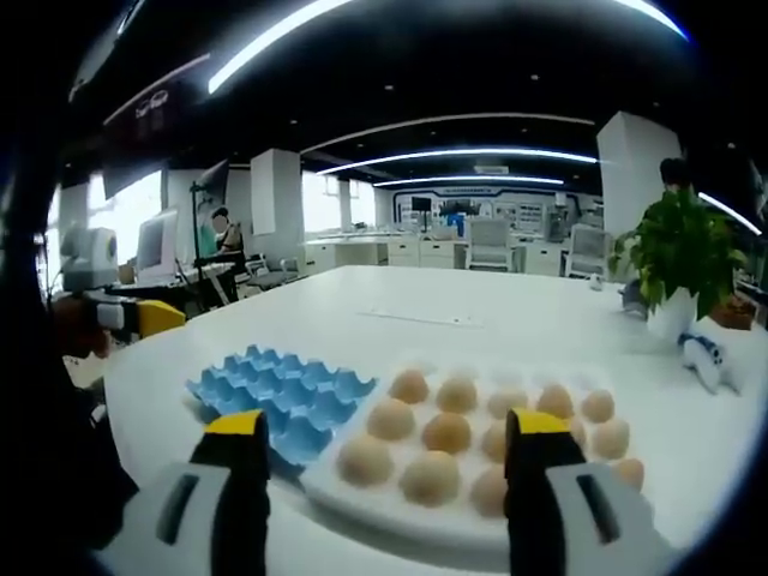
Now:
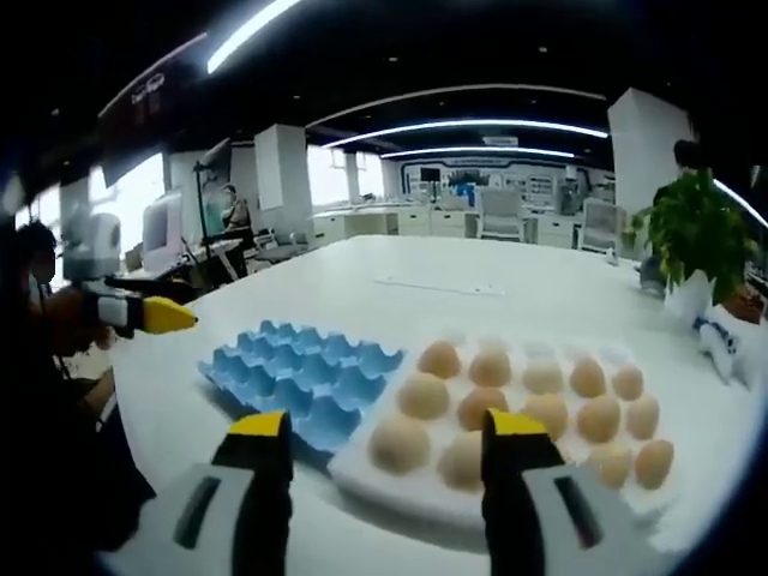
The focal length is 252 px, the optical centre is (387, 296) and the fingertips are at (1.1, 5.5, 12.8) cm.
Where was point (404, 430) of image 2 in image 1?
[370, 449]
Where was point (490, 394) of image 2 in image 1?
[454, 418]
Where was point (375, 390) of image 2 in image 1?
[346, 413]
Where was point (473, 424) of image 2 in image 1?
[435, 444]
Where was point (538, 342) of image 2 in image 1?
[507, 370]
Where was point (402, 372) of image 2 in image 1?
[373, 398]
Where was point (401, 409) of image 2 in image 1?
[369, 431]
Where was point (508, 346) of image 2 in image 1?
[476, 374]
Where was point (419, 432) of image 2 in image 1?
[384, 451]
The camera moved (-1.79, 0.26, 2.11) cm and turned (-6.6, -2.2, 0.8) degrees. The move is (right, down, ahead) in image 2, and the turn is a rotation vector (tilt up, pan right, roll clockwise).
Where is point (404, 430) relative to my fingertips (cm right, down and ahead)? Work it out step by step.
In image 1: (370, 449)
Lens distortion: too large to triangulate
Depth ~ 16.8 cm
Right of the camera ~ 1.2 cm
Down from the camera ~ 9.9 cm
From the fingertips = (right, down, depth) - fingertips = (1.2, 9.9, 16.8) - (1.1, 5.5, 12.8) = (0.1, 4.4, 4.0) cm
Between the fingers? no
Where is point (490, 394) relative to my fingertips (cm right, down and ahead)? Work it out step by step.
In image 1: (454, 418)
Lens distortion: too large to triangulate
Depth ~ 17.6 cm
Right of the camera ~ 8.1 cm
Down from the camera ~ 7.6 cm
From the fingertips = (right, down, depth) - fingertips = (8.1, 7.6, 17.6) - (1.1, 5.5, 12.8) = (7.0, 2.1, 4.8) cm
Between the fingers? no
